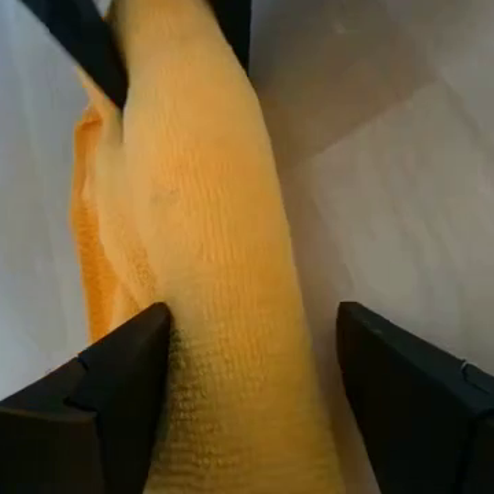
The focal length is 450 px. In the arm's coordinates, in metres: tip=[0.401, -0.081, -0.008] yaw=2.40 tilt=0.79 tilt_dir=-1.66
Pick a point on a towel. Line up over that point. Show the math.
Towel: at (181, 233)
Where the gripper would land: (259, 329)
Error right in the picture ≈ -0.006 m
Error up in the picture ≈ 0.020 m
Picture right, in the arm's axes = (cos(yaw), sin(yaw)) = (cos(2.40), sin(2.40)) = (-0.737, 0.675)
Picture up, in the arm's axes = (-sin(yaw), cos(yaw)) = (-0.675, -0.737)
Move = error right × picture right + error up × picture up = -0.006 × (-0.737, 0.675) + 0.020 × (-0.675, -0.737) = (-0.009, -0.019) m
Target = tip + move = (0.401, -0.081) + (-0.009, -0.019) = (0.392, -0.100) m
Distance to move = √((-0.009)² + (-0.019)²) = 0.021 m
Lined up to begin with (within 0.02 m)? 0.021 ≥ 0.02, so no
